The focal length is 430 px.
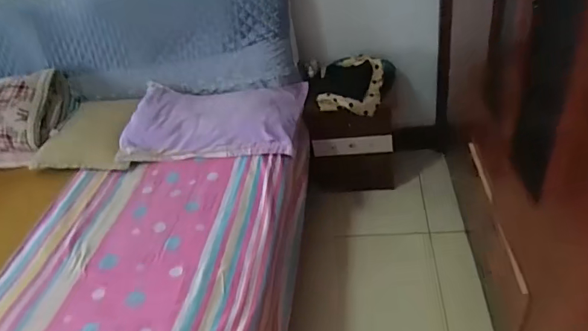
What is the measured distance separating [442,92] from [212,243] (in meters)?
1.404

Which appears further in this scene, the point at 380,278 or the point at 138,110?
the point at 138,110

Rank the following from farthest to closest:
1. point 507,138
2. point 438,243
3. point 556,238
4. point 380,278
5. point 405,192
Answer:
point 405,192 > point 438,243 > point 380,278 > point 507,138 > point 556,238

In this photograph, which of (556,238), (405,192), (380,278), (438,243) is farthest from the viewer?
(405,192)

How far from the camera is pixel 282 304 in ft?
4.236

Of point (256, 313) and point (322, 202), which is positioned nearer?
point (256, 313)

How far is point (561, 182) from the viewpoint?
0.818m

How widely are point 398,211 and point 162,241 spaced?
1013 mm

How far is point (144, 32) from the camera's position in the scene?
1.829m

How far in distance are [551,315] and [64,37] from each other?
2.032m

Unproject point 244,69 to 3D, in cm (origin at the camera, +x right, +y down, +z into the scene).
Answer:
(-20.8, -40.8, 183.8)

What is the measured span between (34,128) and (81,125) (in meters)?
0.170

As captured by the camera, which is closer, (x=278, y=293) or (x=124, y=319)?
(x=124, y=319)

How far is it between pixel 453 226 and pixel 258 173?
0.891 m

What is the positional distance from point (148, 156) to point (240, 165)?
0.380m

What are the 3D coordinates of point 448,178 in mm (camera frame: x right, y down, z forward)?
(731, 61, 2050)

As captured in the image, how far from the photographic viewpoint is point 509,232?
1.123 m

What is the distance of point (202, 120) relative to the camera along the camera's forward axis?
64.51 inches

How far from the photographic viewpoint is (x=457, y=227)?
71.93 inches

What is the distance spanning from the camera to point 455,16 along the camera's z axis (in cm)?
176.3

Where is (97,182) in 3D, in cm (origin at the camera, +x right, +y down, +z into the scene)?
(-72.7, 6.1, 160.7)

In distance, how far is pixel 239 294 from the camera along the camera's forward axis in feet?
3.772

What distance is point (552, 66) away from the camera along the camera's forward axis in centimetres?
80.6
